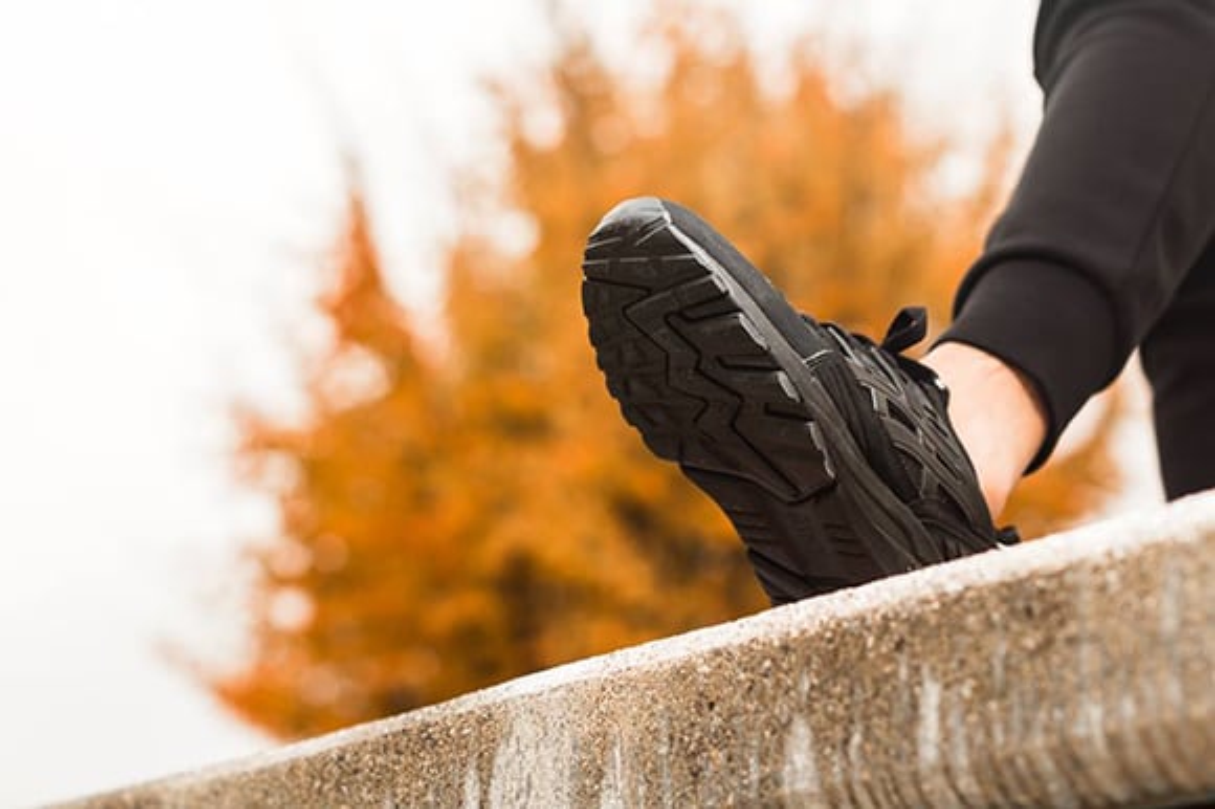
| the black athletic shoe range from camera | 4 ft |
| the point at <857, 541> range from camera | 4 ft |
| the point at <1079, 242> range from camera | 5 ft |
